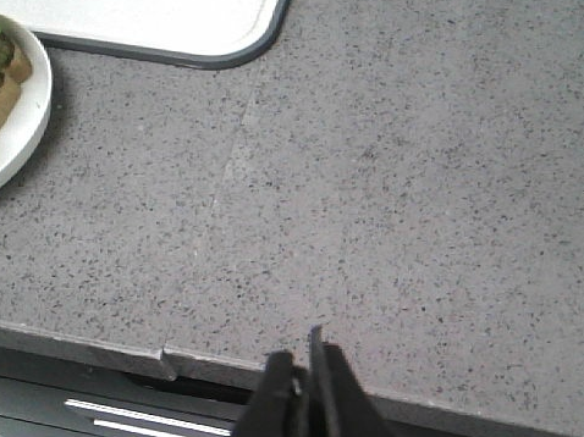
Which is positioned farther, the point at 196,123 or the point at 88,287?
the point at 196,123

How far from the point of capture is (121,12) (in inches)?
17.10

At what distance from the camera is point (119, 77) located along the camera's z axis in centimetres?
40.8

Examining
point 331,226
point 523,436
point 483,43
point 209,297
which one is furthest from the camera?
point 483,43

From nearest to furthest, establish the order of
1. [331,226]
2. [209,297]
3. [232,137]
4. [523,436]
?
1. [523,436]
2. [209,297]
3. [331,226]
4. [232,137]

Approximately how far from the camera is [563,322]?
305 millimetres

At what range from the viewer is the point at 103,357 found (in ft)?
1.047

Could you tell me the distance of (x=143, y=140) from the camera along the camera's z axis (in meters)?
0.378

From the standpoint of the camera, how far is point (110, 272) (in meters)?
0.329

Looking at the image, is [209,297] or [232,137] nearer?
[209,297]

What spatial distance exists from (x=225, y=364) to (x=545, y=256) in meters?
0.180

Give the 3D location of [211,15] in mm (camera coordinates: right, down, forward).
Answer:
(-56, -143, 430)

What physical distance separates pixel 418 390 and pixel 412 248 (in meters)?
0.079

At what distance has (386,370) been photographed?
0.295 m

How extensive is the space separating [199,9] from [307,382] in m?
0.384

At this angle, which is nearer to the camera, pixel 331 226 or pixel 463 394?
pixel 463 394

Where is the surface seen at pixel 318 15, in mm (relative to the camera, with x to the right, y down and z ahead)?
(19, -146, 436)

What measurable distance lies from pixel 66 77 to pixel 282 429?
0.380m

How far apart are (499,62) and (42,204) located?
304mm

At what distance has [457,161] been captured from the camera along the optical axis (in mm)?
362

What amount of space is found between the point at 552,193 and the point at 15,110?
0.334m

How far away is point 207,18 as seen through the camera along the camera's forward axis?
428mm

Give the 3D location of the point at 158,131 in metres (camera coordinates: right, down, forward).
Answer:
(-0.084, -0.055, 0.382)
